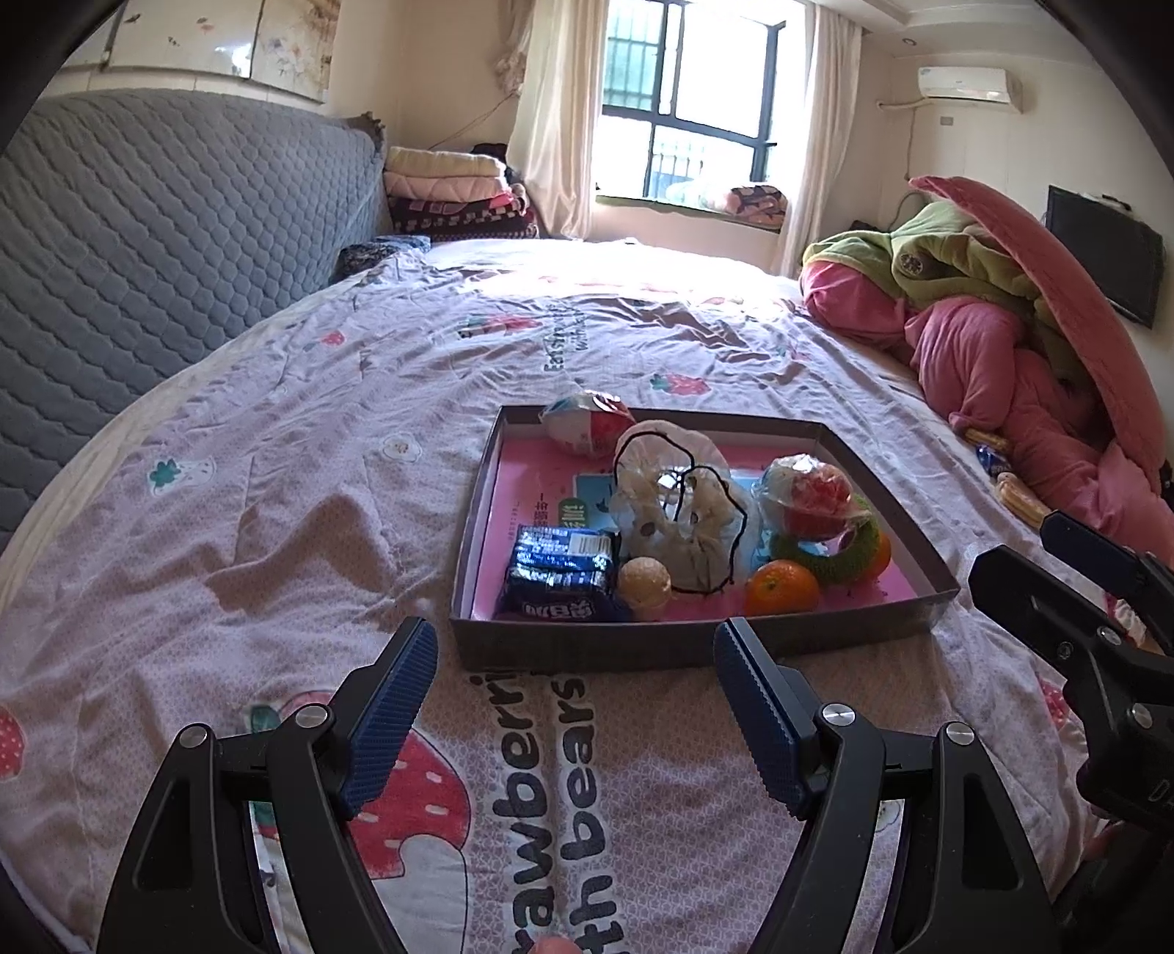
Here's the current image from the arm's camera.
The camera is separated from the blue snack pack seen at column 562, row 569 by 22.3 cm.
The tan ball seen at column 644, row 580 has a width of 2.6 cm.
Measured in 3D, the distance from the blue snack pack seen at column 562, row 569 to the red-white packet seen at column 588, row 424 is 14.4 cm.
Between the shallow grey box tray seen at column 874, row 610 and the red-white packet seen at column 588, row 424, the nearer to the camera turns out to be the shallow grey box tray.
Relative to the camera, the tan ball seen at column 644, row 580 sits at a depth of 21.5 cm.
